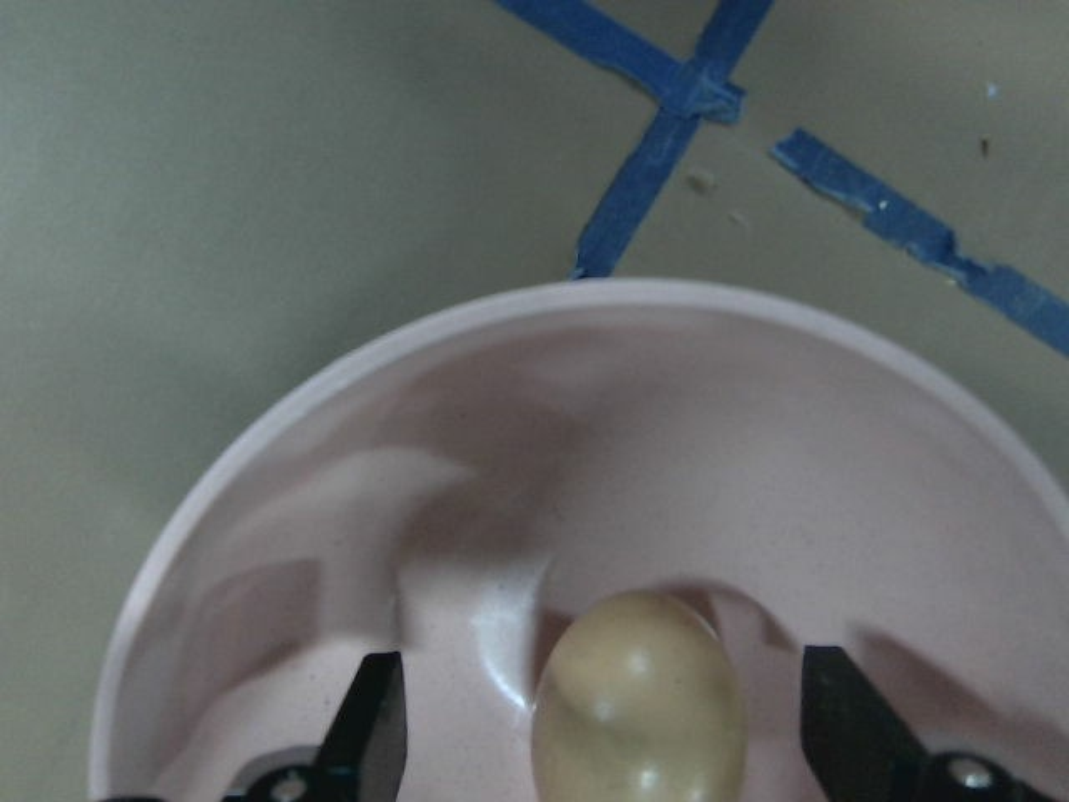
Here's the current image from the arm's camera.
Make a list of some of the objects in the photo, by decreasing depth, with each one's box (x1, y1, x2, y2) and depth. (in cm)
blue tape: [772, 130, 1069, 356]; 16.7 cm
blue tape: [498, 0, 772, 279]; 16.2 cm
pink bowl: [90, 281, 1069, 802]; 15.9 cm
yellow potato: [531, 591, 747, 802]; 14.5 cm

